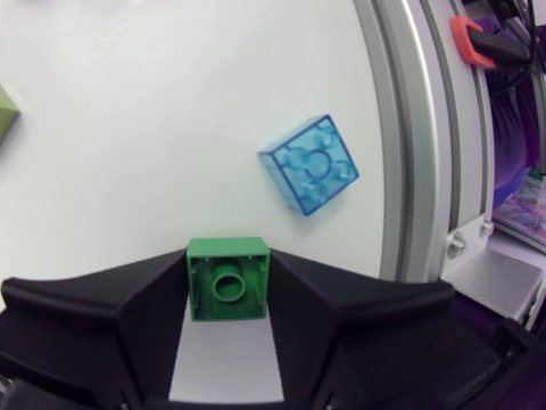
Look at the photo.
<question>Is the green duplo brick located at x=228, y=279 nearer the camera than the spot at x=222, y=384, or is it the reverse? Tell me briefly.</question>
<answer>The green duplo brick located at x=228, y=279.</answer>
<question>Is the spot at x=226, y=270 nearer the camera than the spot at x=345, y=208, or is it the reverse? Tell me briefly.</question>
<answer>The spot at x=226, y=270.</answer>
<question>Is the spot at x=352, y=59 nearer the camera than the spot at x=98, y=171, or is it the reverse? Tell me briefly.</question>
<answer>The spot at x=98, y=171.</answer>
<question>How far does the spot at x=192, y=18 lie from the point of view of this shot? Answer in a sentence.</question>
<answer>That's 9.3 cm.</answer>
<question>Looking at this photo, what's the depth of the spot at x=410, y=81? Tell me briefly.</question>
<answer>Somewhere near 10.2 cm.</answer>
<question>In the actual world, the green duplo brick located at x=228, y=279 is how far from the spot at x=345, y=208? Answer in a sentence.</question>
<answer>They're about 7.1 cm apart.</answer>
